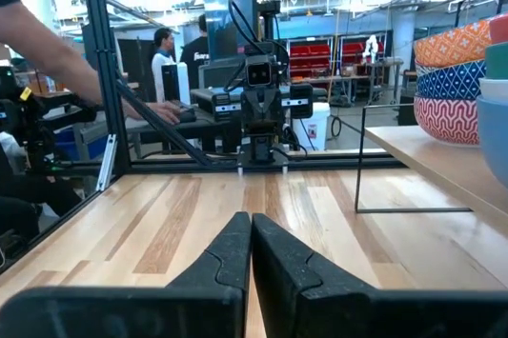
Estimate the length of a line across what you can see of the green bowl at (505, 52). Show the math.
Physical size ≈ 2.0 cm
Edges: (504, 43), (504, 78)
Apparent size = 78 - 43 = 35 px
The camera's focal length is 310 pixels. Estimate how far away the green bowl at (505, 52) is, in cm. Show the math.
Distance = focal length * physical size / apparent size = 310 * 2.0 / 35 = 17.7 cm
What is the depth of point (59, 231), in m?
0.54
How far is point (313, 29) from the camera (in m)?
4.11
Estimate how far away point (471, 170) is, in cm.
28.5
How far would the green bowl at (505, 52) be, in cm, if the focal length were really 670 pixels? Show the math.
Distance = focal length * physical size / apparent size = 670 * 2.0 / 35 = 38.3 cm
